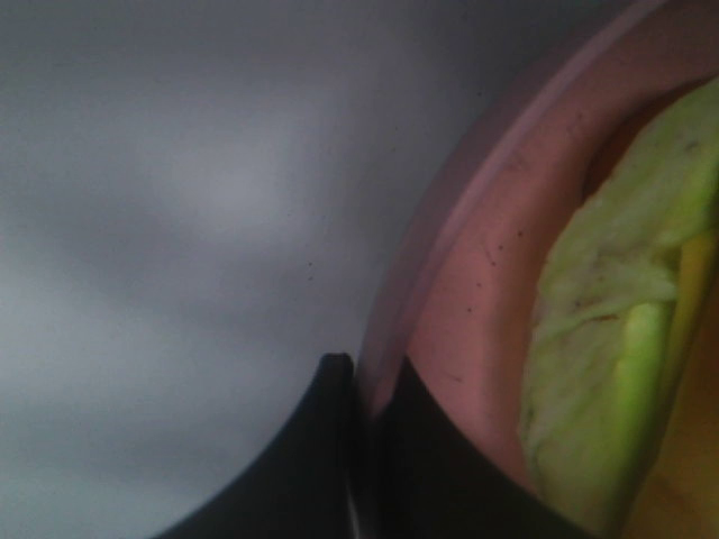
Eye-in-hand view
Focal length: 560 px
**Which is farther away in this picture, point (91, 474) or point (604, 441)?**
Point (91, 474).

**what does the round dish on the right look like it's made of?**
plastic, by the look of it

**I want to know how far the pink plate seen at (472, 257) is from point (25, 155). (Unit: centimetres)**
14 centimeters.

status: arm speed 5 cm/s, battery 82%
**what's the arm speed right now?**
5 cm/s

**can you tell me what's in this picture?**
a gripper is right up at the rim of a pink dish holding something pale green and yellow, with a plain grey surface on the left.

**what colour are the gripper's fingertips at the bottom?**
they're black.

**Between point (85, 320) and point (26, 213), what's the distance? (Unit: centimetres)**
4 centimeters.

